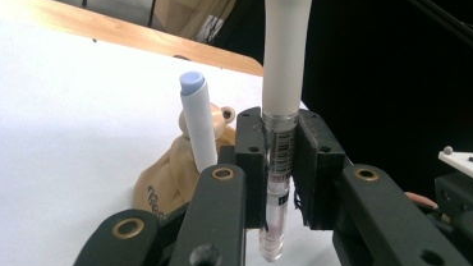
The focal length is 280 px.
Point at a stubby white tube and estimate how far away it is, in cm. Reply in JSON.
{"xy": [194, 92], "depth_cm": 11.9}
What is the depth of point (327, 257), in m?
0.296
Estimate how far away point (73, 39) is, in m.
0.293
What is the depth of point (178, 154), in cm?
16.8
